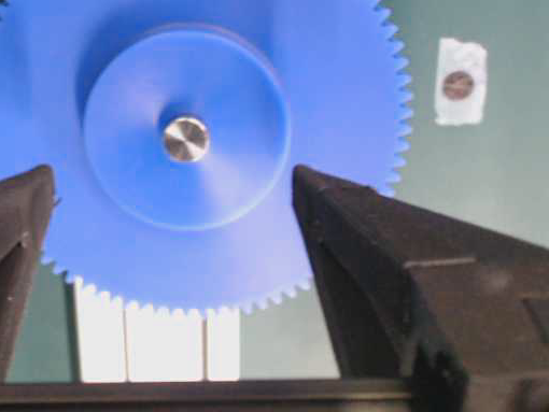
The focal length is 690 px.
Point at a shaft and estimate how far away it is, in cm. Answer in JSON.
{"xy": [185, 138], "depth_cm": 17.6}
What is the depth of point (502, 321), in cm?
8.8
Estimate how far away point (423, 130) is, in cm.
25.5
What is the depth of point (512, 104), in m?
0.251
